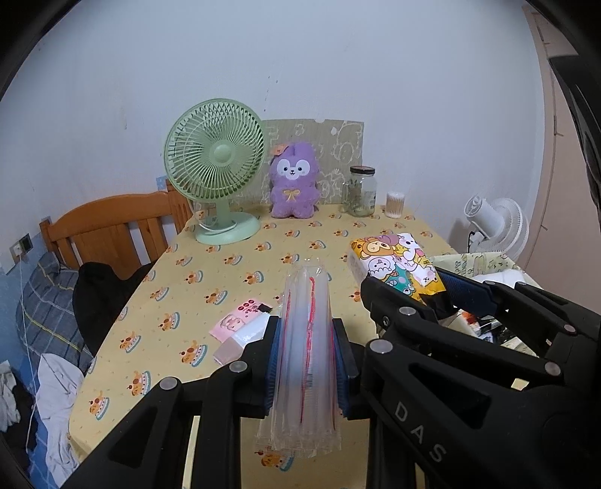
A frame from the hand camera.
Query: How wide should I open the fingers to get around the purple plush rabbit? Round it.
Result: About 0.13 metres.
Query: What's the 3D distance the small pink packet at (247, 311) to the green fan at (216, 145)? Round it.
Result: About 0.31 metres.
Query: Camera distance of the purple plush rabbit? Round it.
Result: About 0.60 metres.
